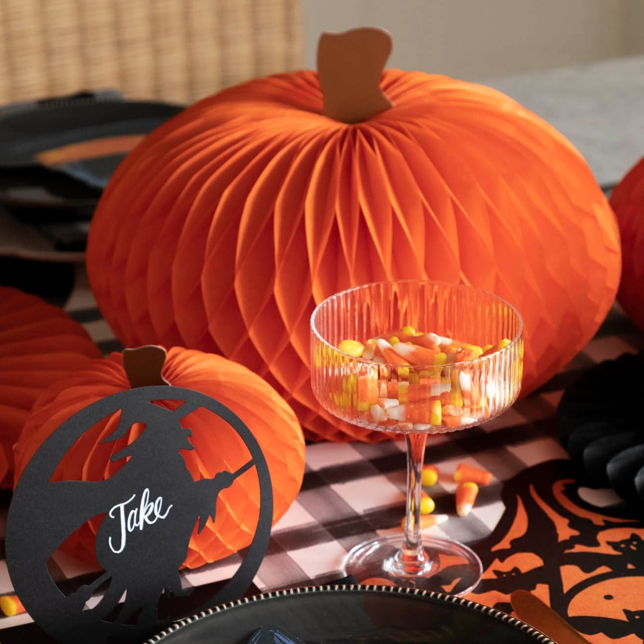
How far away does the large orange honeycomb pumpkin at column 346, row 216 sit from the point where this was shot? Estimated at 878 mm.
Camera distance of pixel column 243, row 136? Close to 928 mm.
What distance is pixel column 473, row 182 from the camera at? Pixel column 473, row 182 sits about 887 mm away.
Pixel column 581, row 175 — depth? It's about 935 mm away.
